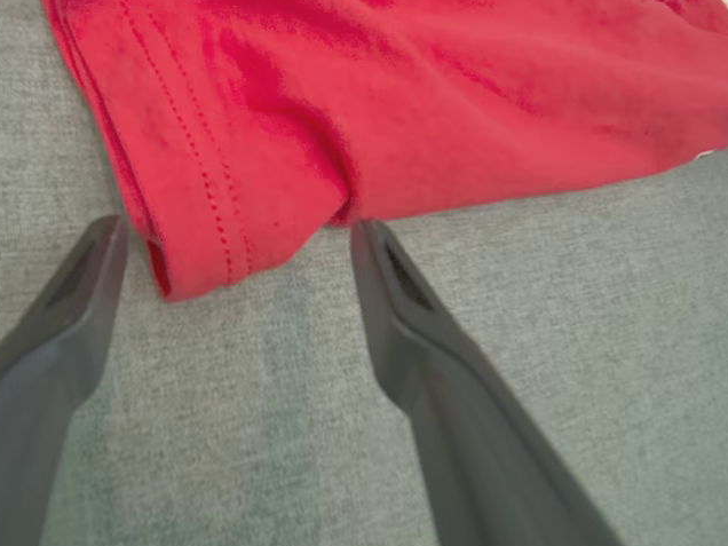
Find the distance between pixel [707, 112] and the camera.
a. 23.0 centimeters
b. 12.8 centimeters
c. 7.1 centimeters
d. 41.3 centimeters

a.

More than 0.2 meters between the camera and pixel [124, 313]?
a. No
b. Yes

a.

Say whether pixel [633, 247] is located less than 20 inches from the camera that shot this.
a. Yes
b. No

a.

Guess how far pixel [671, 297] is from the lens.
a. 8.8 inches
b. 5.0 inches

a.

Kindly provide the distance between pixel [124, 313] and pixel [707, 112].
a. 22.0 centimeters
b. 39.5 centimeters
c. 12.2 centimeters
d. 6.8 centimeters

a.

